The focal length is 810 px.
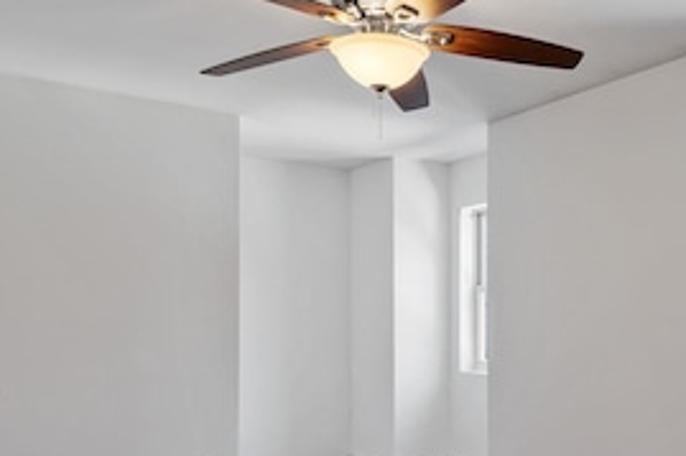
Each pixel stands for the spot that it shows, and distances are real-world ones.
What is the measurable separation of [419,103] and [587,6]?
753 mm

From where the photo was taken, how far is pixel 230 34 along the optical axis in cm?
370

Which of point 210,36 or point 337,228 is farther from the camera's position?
point 337,228

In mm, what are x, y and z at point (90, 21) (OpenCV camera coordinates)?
(-965, -808, 3686)

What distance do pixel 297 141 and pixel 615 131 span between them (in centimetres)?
236

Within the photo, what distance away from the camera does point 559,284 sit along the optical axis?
429cm

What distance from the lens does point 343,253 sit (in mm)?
6472

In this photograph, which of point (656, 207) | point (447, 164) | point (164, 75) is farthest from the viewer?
point (447, 164)

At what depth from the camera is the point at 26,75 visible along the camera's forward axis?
4.54 meters

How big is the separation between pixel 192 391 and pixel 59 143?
4.78 ft

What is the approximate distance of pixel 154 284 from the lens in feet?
15.6

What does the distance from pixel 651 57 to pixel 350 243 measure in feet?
10.7

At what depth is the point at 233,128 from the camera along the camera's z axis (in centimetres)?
507

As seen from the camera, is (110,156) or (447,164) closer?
(110,156)

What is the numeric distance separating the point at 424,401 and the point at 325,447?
0.88 metres

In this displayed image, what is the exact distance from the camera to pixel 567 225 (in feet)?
13.9

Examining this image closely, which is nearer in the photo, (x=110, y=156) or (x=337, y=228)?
(x=110, y=156)

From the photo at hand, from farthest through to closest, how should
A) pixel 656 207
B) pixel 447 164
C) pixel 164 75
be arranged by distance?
pixel 447 164 > pixel 164 75 > pixel 656 207

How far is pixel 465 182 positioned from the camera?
5.98m

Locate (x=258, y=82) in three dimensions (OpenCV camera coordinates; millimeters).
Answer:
(-381, -709, 4348)

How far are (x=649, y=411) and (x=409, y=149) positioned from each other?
275 centimetres

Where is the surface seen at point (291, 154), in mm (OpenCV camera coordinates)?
(-319, -508, 6090)

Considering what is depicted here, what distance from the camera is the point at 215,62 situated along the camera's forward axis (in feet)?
13.4
